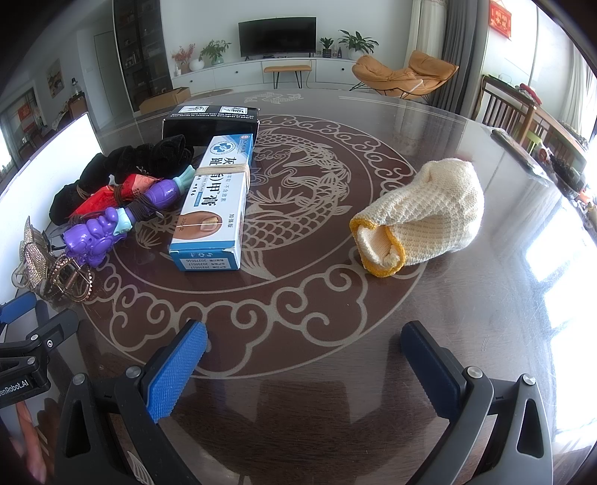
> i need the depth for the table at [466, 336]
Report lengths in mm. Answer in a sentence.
Relative to the camera, the table at [466, 336] sits at a depth of 109 mm.
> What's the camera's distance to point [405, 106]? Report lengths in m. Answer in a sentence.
The camera is separated from point [405, 106] by 0.37 m.
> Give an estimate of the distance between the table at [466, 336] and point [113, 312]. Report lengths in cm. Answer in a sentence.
Going straight from the table at [466, 336] to point [113, 312] covers 24 cm.
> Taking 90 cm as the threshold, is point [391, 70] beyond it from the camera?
yep
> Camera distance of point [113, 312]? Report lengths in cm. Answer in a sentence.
The range from the camera to point [113, 312] is 12 cm.
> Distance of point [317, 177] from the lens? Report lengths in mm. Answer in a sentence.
Looking through the camera, point [317, 177] is about 195 mm away.
